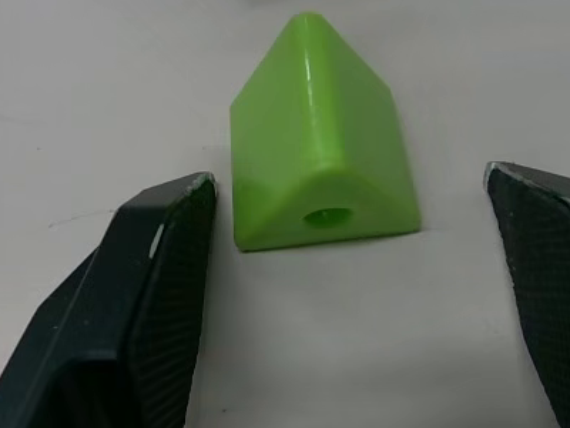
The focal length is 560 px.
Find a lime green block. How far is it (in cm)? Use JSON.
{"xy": [322, 144], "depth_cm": 8.1}
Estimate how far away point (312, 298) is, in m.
0.09
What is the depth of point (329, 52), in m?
0.09
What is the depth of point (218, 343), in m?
0.09
